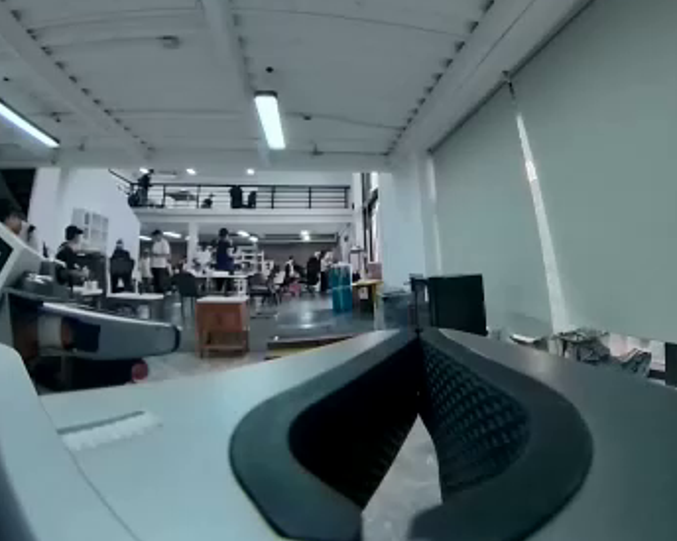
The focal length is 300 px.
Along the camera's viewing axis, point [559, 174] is 1.47 m out.
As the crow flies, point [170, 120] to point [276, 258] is 3.21 m.
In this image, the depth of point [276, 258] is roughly 5.98 m.
